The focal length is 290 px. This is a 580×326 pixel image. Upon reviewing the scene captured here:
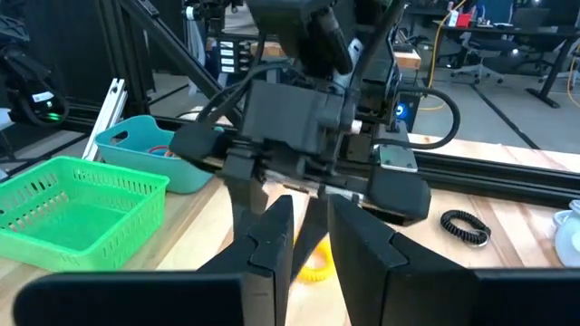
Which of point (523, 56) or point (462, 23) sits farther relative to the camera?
point (523, 56)

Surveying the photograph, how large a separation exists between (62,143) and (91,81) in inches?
6.29

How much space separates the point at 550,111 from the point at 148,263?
401.6cm

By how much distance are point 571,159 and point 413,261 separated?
2.003ft

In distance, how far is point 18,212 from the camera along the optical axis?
0.981ft

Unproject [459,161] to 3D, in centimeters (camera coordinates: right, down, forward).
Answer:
(25.4, 0.2, 43.6)

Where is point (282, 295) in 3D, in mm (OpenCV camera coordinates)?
(-2, 32, 69)

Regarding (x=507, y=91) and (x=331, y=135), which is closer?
(x=331, y=135)

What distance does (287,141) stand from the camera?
0.159 metres

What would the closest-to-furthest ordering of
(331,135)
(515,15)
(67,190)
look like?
(331,135) < (67,190) < (515,15)

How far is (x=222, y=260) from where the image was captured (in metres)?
0.061

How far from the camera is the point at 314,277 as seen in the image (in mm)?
270

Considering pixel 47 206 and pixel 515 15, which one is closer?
pixel 47 206

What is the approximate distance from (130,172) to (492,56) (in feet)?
14.425

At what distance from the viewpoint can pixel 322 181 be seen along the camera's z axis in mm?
197

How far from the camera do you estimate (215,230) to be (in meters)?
0.325

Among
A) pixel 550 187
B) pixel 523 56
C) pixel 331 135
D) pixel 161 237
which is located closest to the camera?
pixel 331 135

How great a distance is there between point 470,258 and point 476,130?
2.667m

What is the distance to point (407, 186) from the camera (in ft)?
0.611

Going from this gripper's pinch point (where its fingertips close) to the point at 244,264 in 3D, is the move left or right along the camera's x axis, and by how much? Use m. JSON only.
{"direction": "left", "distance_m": 0.019}

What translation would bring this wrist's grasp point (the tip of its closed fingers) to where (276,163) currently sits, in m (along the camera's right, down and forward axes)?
(-0.018, -0.017, 0.083)

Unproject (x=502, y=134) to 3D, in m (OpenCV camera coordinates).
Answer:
(1.826, -0.223, 2.482)

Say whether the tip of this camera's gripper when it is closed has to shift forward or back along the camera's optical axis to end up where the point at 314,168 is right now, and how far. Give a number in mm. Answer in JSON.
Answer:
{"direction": "forward", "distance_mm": 85}

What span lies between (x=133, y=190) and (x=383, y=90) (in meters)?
0.308

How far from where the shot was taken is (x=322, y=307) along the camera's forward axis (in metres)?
0.249

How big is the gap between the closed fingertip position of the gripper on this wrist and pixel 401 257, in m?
0.049

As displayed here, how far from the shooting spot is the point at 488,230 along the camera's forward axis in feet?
1.064
